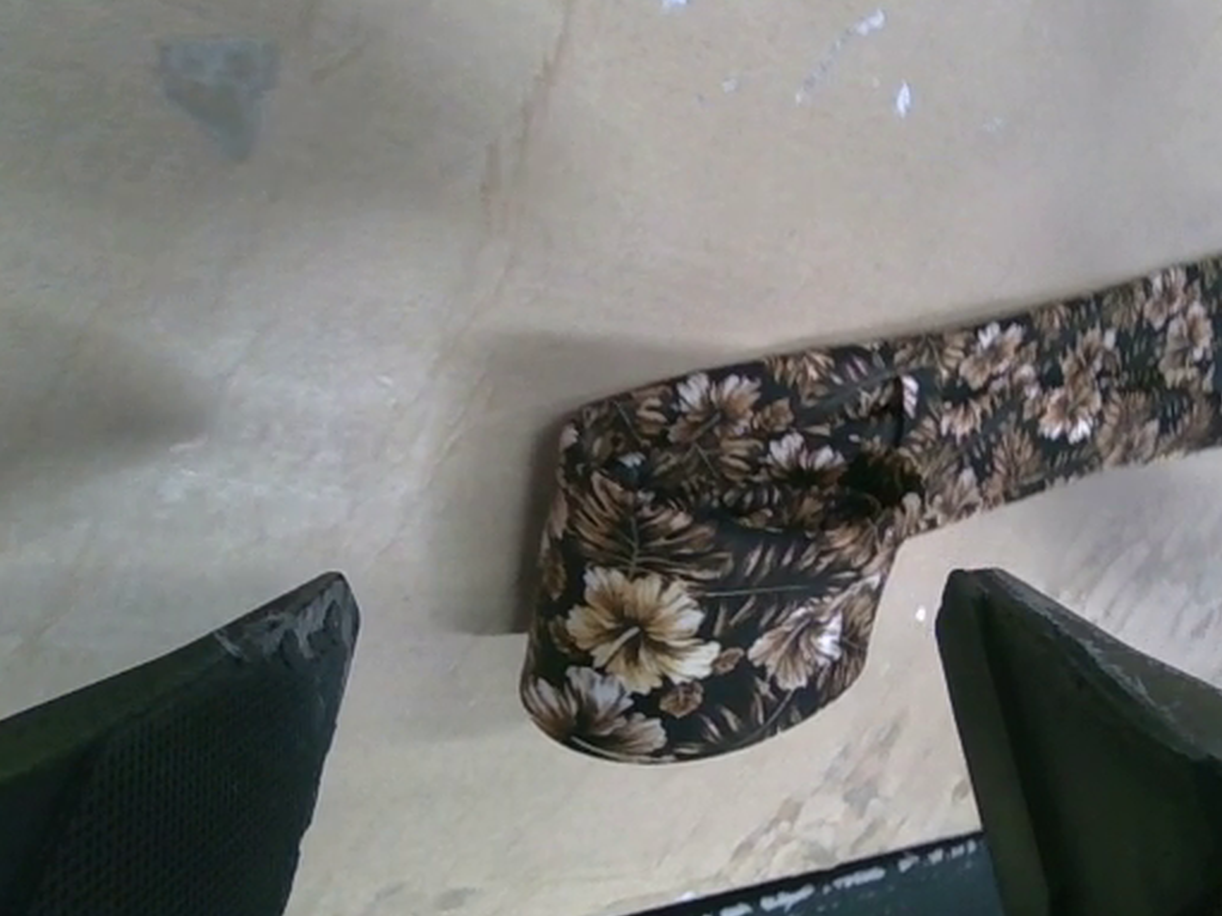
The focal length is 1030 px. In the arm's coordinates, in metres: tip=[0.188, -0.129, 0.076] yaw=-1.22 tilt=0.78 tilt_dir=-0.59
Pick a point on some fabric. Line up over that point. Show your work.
Fabric: at (759, 474)
Going straight down, the gripper lands at: (453, 437)
Gap right in the image ≈ 0.069 m
Gap up in the image ≈ -0.025 m
Image right, in the arm's axes = (cos(yaw), sin(yaw)) = (cos(-1.22), sin(-1.22)) = (0.344, -0.939)
Image up, in the arm's axes = (-sin(yaw), cos(yaw)) = (0.939, 0.344)
Move = gap right · image right + gap up · image up = 0.069 · (0.344, -0.939) + (-0.025) · (0.939, 0.344) = (0.000, -0.073) m
Goal = tip + move = (0.188, -0.129) + (0.000, -0.073) = (0.188, -0.202) m
Length of the move = √(0.000² + (-0.073)²) = 0.073 m
Lined up already (within 0.02 m)? 0.073 ≥ 0.02, so no
